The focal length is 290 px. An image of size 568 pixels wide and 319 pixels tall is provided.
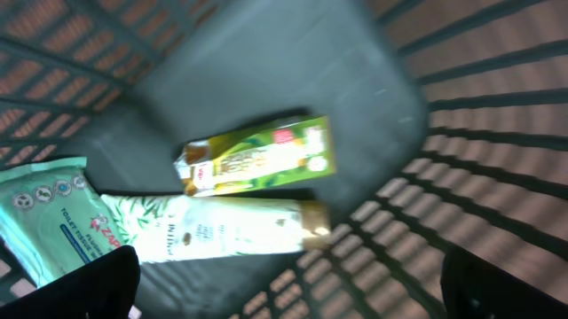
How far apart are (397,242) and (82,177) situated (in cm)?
27.9

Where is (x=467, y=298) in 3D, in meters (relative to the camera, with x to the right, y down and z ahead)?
(0.044, 0.033, 0.069)

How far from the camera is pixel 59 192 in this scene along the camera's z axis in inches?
9.21

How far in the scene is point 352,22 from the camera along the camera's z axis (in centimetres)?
28.1

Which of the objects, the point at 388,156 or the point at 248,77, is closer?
the point at 248,77

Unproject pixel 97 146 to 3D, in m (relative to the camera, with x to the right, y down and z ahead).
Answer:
(-0.174, -0.013, 0.264)

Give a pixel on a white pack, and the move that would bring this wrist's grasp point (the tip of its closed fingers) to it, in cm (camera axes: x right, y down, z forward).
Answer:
(213, 232), offset (-6.4, 3.2, 16.5)

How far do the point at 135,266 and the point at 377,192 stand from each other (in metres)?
0.263

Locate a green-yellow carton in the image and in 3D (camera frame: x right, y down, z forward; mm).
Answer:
[262,155], at (-20, -4, 250)

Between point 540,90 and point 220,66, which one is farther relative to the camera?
point 220,66

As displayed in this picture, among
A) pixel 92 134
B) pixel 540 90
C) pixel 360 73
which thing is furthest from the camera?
pixel 360 73

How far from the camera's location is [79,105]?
0.700 ft

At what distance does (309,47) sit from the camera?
28.0 centimetres

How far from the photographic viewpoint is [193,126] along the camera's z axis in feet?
0.905

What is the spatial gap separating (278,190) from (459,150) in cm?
17.5

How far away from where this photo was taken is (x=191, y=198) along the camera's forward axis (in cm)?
27.5

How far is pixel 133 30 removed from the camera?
0.186 metres

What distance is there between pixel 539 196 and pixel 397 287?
111mm

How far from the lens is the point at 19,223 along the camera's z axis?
7.90 inches

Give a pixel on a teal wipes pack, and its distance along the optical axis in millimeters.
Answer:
(44, 213), 218 millimeters
